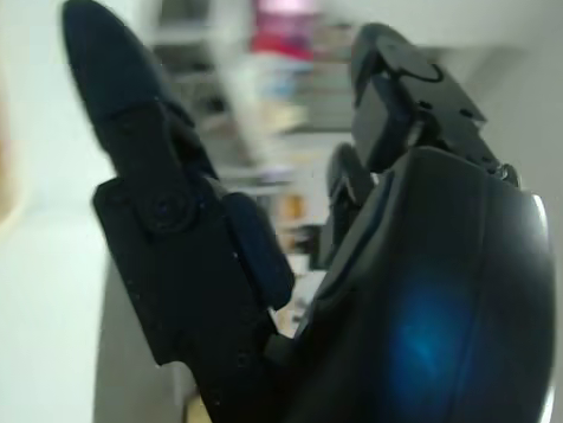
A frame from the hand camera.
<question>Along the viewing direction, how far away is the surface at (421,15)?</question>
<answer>2.41 m</answer>
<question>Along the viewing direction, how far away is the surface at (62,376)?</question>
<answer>0.47 m</answer>
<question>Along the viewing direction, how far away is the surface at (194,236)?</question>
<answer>0.07 m</answer>
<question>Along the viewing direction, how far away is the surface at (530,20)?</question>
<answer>2.30 m</answer>
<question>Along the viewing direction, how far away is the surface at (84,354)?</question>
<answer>0.52 m</answer>
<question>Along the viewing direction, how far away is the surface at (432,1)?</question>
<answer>2.28 m</answer>
